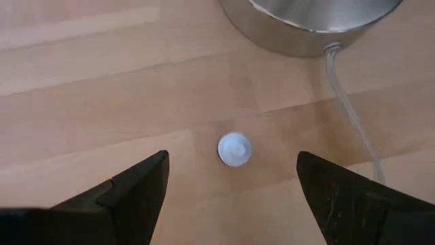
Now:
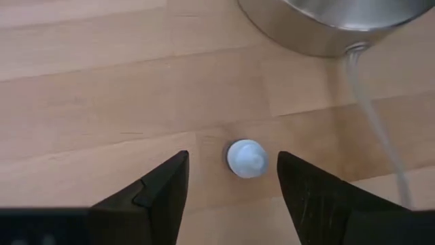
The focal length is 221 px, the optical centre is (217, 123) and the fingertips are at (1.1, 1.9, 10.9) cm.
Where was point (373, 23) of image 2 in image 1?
[349, 23]
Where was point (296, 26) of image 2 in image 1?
[278, 32]
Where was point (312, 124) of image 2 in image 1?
[297, 118]
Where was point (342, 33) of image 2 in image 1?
[319, 36]
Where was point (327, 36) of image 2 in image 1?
[305, 39]
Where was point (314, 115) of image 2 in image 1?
[297, 110]
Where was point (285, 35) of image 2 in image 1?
[269, 40]
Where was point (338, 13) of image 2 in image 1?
[318, 18]
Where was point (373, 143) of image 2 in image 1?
[352, 133]
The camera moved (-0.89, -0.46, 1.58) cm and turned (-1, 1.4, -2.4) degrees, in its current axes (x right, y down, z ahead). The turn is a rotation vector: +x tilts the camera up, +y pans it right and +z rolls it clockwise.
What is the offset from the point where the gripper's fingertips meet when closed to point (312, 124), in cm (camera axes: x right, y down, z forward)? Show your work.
Same point in image 1: (297, 118)
Lens distortion: small
Without the rotation = (297, 118) rotated by (1, -1.4, 2.4) degrees = (291, 117)
Disparity in x = 291 - 312 = -21 px
Pixels from centre = 291 - 217 = 74 px
Depth = (focal length * move right - pixels from centre * move ahead) / disparity = (221 * (-0.89) - 74 * 1.58) / (-21) = (-196.69 - 116.92) / (-21) = -313.61 / (-21) = 14.9 cm
Right of the camera = (x - centre x) * depth / focal length = (312 - 217) * 14.9 / 221 = 6.4 cm
Down from the camera = (y - centre y) * depth / focal length = (124 - 123) * 14.9 / 221 = 0.1 cm
From the fingertips = (right, down, depth) - fingertips = (6.4, 0.1, 14.9) - (1.1, 1.9, 10.9) = (5.3, -1.8, 4.0) cm
If I closed now, would that point be between the fingertips? no
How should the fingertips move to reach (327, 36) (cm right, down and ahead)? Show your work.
Same point in image 1: (305, 39)
Lens distortion: small
Without the rotation = (305, 39) rotated by (1, -1.4, 2.4) degrees = (303, 39)
Disparity in x = 303 - 327 = -24 px
Pixels from centre = 303 - 217 = 86 px
Depth = (focal length * move right - pixels from centre * move ahead) / disparity = (221 * (-0.89) - 86 * 1.58) / (-24) = (-196.69 - 135.88) / (-24) = -332.57 / (-24) = 13.9 cm
Right of the camera = (x - centre x) * depth / focal length = (327 - 217) * 13.9 / 221 = 6.9 cm
Down from the camera = (y - centre y) * depth / focal length = (36 - 123) * 13.9 / 221 = -5.5 cm
From the fingertips = (right, down, depth) - fingertips = (6.9, -5.5, 13.9) - (1.1, 1.9, 10.9) = (5.8, -7.4, 3.0) cm
If I closed now, would that point be between the fingertips? no
